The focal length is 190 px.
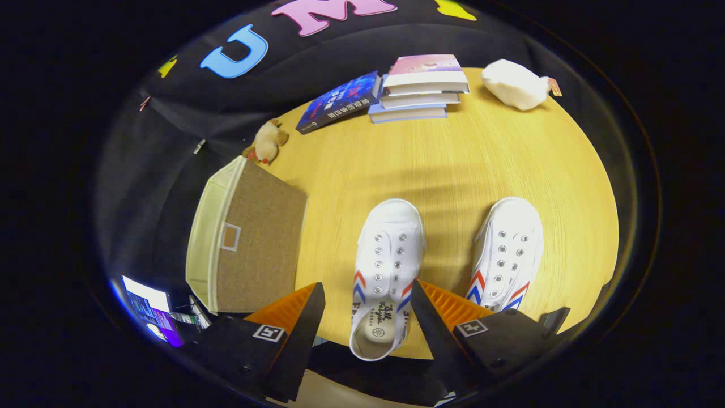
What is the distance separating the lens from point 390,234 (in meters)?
0.218

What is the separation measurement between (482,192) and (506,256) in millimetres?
115

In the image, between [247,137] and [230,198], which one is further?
[247,137]

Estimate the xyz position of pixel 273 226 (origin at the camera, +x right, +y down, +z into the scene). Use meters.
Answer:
(-0.162, 0.030, 0.291)

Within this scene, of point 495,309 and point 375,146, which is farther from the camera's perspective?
point 375,146

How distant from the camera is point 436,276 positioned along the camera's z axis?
0.718 ft

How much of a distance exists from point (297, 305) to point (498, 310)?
184 millimetres

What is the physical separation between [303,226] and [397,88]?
35.9 centimetres

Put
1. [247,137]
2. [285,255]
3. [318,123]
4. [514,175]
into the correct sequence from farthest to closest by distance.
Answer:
[247,137], [318,123], [285,255], [514,175]

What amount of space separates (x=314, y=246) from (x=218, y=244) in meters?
0.171

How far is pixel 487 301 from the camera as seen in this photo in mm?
135

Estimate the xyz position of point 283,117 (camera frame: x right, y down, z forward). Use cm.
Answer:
(-37.3, -47.5, 66.1)

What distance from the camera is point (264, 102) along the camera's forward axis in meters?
0.623

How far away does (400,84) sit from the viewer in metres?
0.257

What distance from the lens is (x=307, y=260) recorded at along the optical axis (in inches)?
12.42

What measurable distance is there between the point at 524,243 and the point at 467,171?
0.488ft

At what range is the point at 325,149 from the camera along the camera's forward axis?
1.358 feet

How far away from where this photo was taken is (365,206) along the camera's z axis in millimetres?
305

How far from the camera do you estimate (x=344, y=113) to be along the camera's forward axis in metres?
0.394

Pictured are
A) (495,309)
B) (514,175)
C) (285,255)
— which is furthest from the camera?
(285,255)

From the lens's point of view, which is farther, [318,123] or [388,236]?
[318,123]

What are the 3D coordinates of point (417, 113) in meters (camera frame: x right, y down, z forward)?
(0.098, -0.225, 0.312)

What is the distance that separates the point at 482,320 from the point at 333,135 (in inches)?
18.70
